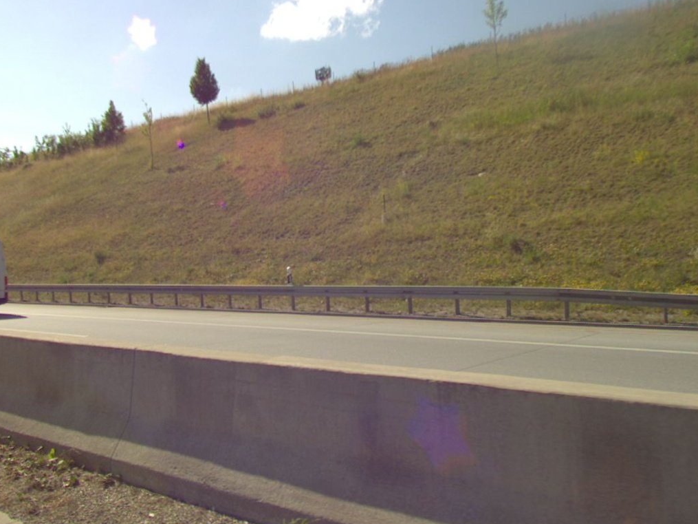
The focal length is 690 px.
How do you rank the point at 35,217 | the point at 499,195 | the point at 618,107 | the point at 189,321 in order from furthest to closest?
the point at 35,217, the point at 618,107, the point at 499,195, the point at 189,321

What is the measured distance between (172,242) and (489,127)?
16.1 m

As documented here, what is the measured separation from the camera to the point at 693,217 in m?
20.1

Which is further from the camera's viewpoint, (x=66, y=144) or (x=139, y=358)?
(x=66, y=144)

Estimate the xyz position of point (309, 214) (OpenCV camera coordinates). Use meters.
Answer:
(-1.77, -2.00, 29.88)

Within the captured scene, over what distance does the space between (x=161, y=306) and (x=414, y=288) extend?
34.1 feet

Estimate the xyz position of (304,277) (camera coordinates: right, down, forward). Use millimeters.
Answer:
(-1576, 548, 24030)

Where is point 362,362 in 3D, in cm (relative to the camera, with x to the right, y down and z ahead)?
(16, 137, 967)

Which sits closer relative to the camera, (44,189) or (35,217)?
(35,217)

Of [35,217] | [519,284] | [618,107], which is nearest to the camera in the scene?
[519,284]

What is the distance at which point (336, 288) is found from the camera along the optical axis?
22688mm

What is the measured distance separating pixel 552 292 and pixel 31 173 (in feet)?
229

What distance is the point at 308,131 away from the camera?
46607mm

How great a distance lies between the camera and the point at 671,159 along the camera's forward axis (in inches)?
940

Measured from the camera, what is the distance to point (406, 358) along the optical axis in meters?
10.2

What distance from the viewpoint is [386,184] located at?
31120 millimetres

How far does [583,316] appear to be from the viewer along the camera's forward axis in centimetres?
1619

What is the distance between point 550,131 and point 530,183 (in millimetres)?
5960

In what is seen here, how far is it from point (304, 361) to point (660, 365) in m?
4.61

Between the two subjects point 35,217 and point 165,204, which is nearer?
point 165,204

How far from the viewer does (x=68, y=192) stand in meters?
53.6

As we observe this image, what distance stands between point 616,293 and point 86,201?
41.8 meters

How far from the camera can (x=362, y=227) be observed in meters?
26.7
